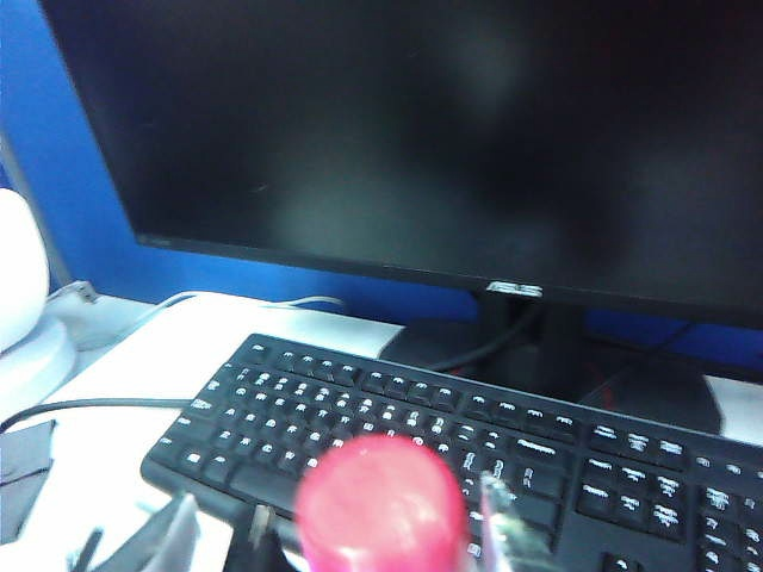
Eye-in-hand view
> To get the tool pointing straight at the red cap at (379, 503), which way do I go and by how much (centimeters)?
0.7 cm right and 0.2 cm down
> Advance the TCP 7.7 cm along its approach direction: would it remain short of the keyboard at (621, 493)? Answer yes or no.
Yes
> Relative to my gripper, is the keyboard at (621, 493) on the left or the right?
Right
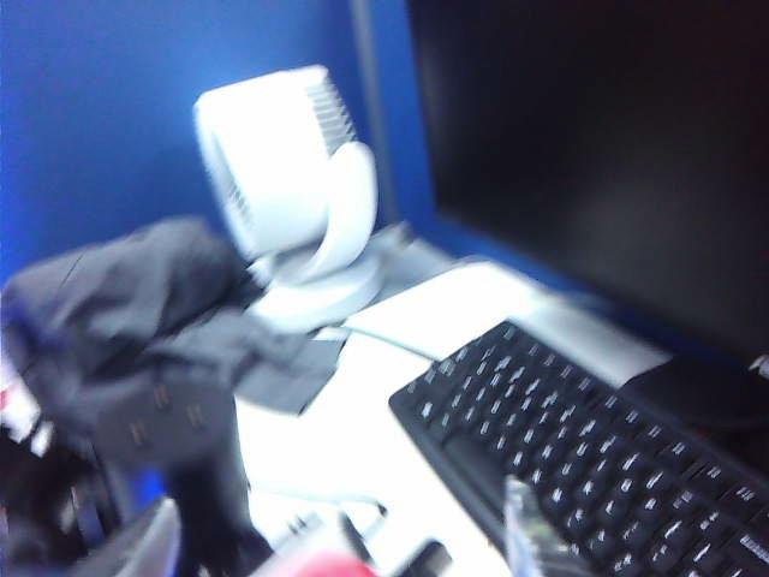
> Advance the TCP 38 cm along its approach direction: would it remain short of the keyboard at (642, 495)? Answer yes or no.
No
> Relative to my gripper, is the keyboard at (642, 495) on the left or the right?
Right
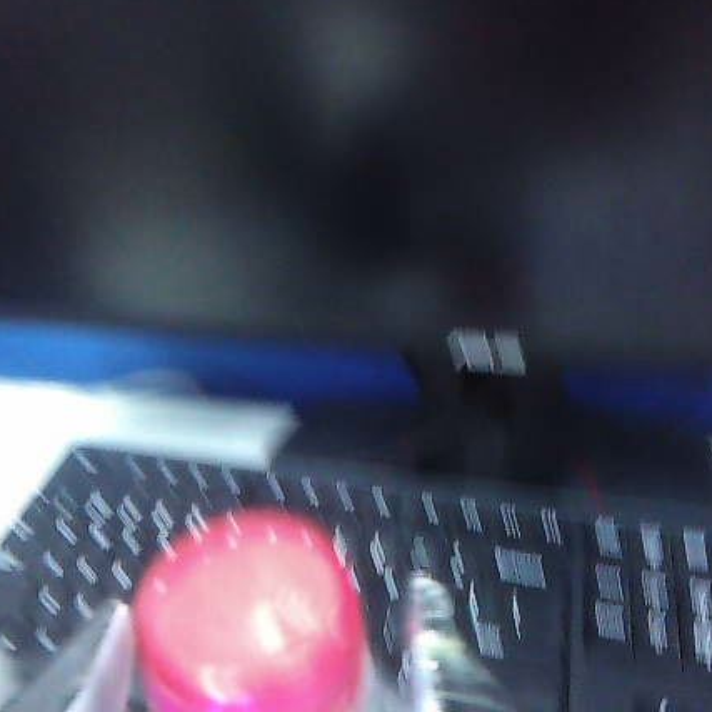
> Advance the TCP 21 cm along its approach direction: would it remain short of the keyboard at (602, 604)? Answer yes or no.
No
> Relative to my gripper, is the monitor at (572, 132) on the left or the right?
Right
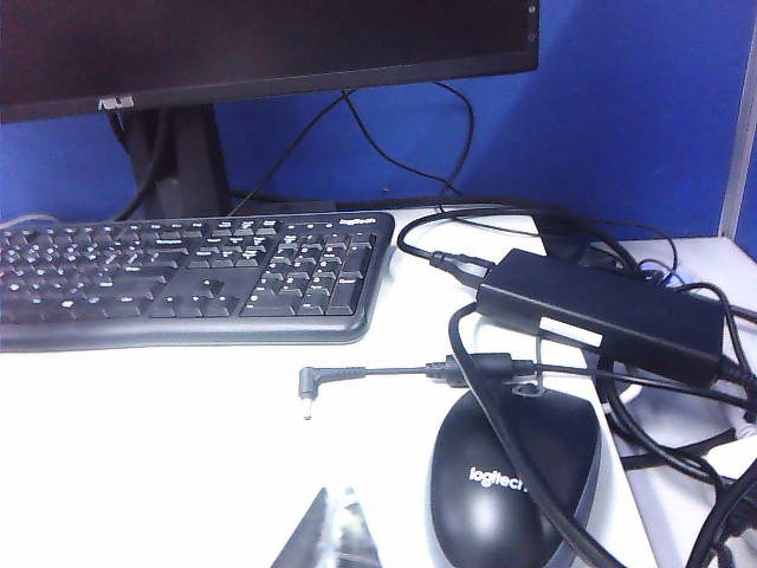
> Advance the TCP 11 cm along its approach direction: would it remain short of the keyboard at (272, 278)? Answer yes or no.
Yes
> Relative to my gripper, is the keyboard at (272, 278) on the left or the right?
Left
